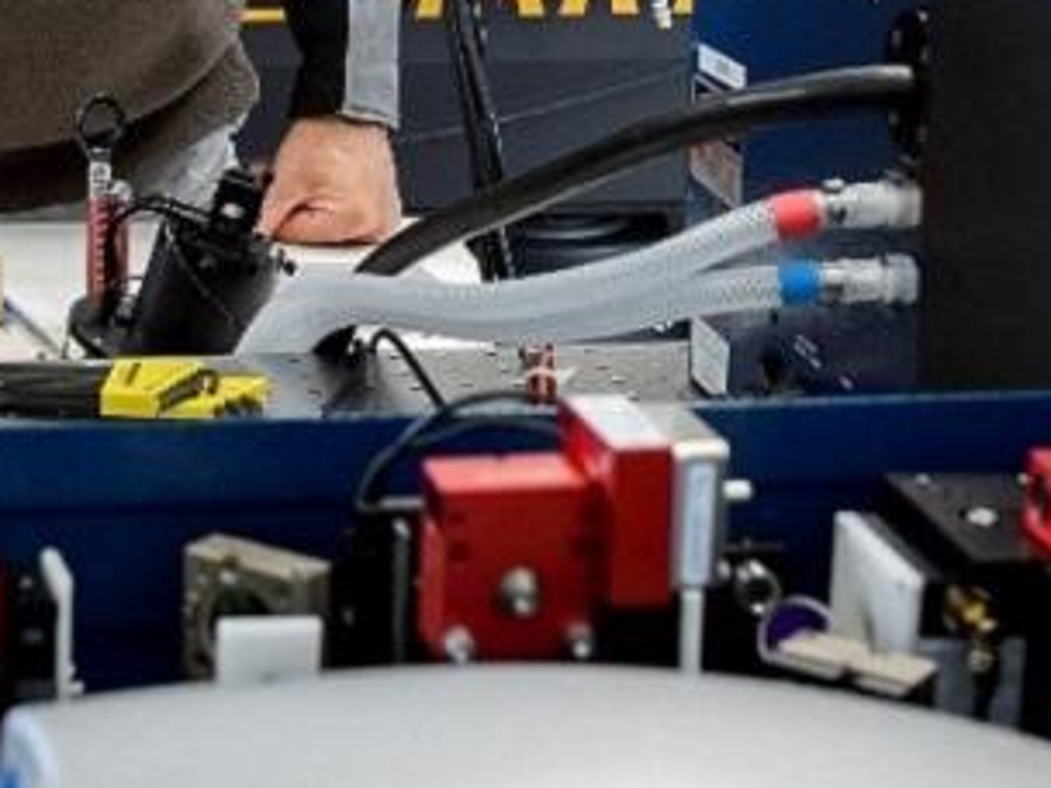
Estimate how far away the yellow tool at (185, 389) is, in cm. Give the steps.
Edges: (99, 388), (271, 391)
Real size across the view: about 6.1 cm
Size in pixels = sqrt((271 - 99)^2 + (391 - 388)^2) = 172 px
Focal length: about 3140 px
Depth = focal length * real size / size in pixels = 3140 * 6.1 / 172 = 111.4 cm
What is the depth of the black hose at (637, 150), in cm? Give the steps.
Edges: (362, 259), (918, 76)
Real size across the view: about 26.7 cm
Size in pixels = sqrt((918 - 362)^2 + (259 - 76)^2) = 585 px
Depth = focal length * real size / size in pixels = 3140 * 26.7 / 585 = 143.3 cm
